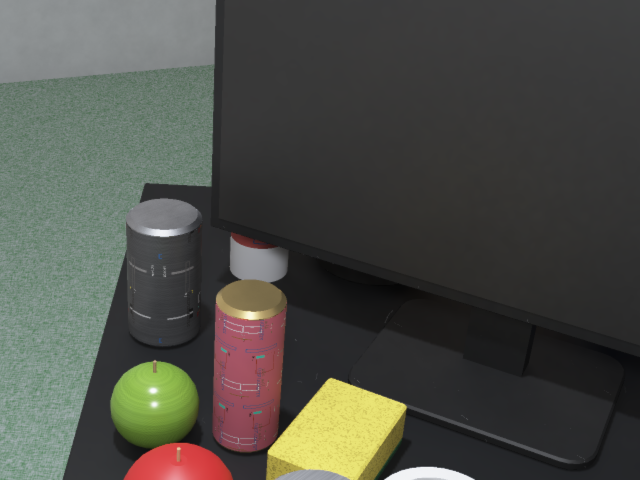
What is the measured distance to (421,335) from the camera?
3.116 ft

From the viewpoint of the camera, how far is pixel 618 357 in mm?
960

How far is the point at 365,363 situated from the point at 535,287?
0.166m

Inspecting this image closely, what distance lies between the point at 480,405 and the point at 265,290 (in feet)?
0.746

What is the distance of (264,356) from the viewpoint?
0.758 meters

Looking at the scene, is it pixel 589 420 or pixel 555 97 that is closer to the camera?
pixel 555 97

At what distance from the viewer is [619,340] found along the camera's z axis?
83.5cm

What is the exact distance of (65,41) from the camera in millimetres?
3345

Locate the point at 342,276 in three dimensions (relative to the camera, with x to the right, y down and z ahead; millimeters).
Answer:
(23, 37, 1040)

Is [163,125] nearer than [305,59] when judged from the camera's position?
No

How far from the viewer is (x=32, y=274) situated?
2323mm

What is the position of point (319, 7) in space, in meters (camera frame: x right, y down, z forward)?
(0.000, -0.189, 0.827)

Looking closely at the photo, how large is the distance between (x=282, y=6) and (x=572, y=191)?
28.0 cm

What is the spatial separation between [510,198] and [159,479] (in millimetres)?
358

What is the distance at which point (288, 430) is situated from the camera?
772mm

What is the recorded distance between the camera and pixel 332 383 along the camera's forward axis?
2.713 feet

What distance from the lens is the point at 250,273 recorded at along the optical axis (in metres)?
1.024

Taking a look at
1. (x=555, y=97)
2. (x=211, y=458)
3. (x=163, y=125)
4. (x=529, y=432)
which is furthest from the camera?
(x=163, y=125)

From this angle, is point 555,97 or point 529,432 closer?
point 555,97

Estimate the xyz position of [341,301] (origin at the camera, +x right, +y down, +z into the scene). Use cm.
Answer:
(2.1, 6.1, 101.0)

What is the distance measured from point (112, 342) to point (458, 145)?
0.359 metres

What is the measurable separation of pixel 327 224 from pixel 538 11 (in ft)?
0.895

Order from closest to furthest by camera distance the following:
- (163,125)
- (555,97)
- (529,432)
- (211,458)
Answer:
(211,458), (555,97), (529,432), (163,125)
